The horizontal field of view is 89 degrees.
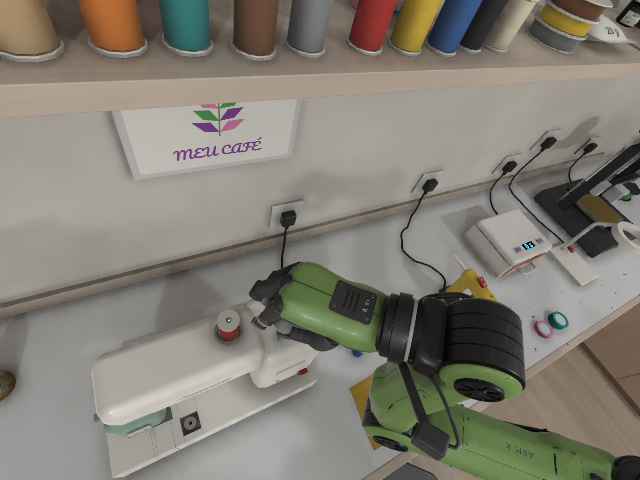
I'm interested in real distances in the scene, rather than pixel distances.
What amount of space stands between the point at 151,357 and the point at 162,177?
300mm

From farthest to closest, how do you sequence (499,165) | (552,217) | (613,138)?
(613,138)
(552,217)
(499,165)

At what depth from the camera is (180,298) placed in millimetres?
765

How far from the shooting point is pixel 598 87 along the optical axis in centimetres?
101.5

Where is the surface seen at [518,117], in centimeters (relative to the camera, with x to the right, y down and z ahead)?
(58.1, -35.9, 94.6)

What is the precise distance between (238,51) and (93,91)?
0.363 ft

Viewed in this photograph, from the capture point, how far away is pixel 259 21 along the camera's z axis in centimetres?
24.3

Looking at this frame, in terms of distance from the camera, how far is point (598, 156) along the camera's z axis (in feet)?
5.204

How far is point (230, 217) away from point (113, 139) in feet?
0.979

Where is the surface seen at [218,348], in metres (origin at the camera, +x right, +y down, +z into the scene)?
(-0.147, 0.157, 0.469)

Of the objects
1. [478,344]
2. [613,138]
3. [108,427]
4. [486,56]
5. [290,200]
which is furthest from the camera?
[613,138]

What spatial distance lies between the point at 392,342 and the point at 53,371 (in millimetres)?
700

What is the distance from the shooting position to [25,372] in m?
0.619

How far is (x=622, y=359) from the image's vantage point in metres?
1.781

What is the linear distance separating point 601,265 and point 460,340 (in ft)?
4.193

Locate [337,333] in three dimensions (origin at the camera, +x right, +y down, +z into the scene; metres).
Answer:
(0.016, 0.083, 0.287)

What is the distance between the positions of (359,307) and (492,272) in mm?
891

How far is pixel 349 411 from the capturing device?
707 mm

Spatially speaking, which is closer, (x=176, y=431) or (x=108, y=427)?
(x=108, y=427)

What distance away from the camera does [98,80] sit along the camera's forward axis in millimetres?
209

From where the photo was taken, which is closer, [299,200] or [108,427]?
[108,427]

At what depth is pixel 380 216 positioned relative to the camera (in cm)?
105.3
